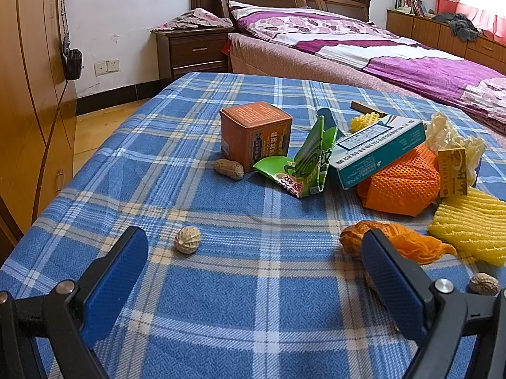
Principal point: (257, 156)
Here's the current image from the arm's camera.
in camera coordinates (x right, y down, z forward), what is the position of the tan peanut shell? use centimeters. -> [-4.3, 5.3, 15.9]
camera frame is x right, y down, z forward. where is the torn green wrapper, in centimeters? -> [4.0, 1.1, 22.8]
How many centimeters is the crumpled orange paper wad from the camera along each axis? The axes are x right, y down, z forward; give signed x, y, z. -> [10.0, 5.6, 14.5]
